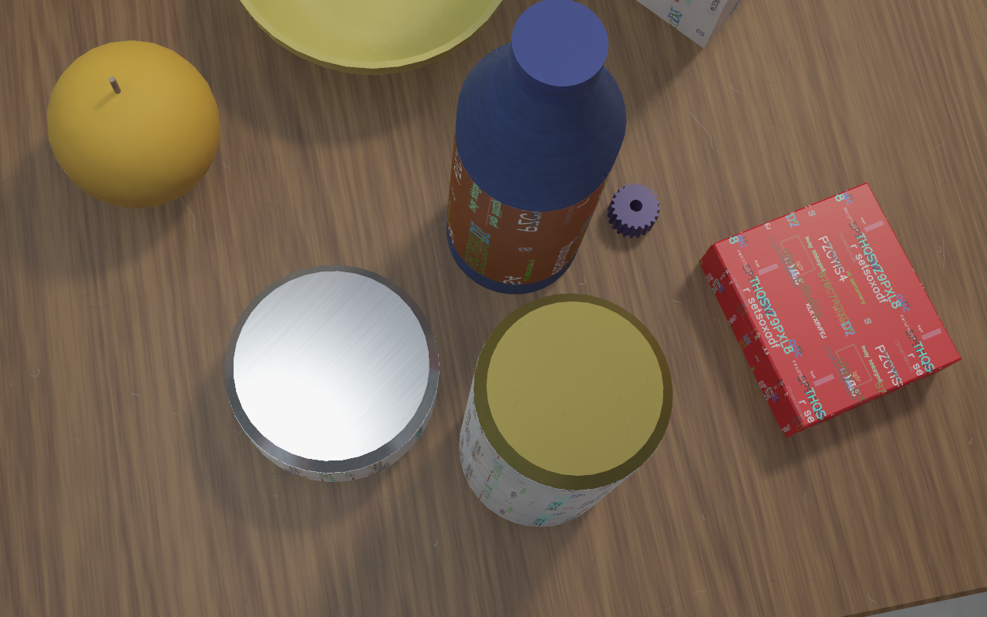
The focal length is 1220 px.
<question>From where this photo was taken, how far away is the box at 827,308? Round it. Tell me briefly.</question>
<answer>The depth is 0.51m.</answer>
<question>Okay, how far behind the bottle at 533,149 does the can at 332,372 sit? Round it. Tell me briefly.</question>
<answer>Just about 0.08m.</answer>
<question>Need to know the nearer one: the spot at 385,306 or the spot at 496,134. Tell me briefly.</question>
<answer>The closer one is the spot at 496,134.</answer>
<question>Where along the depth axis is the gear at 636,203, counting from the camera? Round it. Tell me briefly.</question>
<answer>Maybe 0.54m.</answer>
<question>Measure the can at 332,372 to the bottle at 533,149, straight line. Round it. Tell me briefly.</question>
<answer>My estimate is 0.13m.</answer>
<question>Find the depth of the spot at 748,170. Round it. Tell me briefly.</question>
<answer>It's roughly 0.56m from the lens.</answer>
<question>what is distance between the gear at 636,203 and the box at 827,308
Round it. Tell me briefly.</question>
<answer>Estimated: 0.09m.</answer>
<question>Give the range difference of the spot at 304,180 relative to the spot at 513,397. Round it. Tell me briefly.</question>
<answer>0.15m more distance.</answer>
